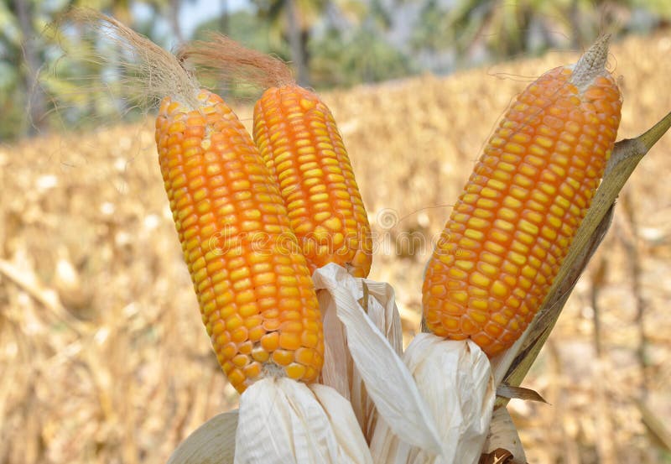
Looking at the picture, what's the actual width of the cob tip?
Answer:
about 1.5 cm
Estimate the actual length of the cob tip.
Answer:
about 3.3 cm
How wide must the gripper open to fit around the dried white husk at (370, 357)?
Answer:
about 4.4 cm
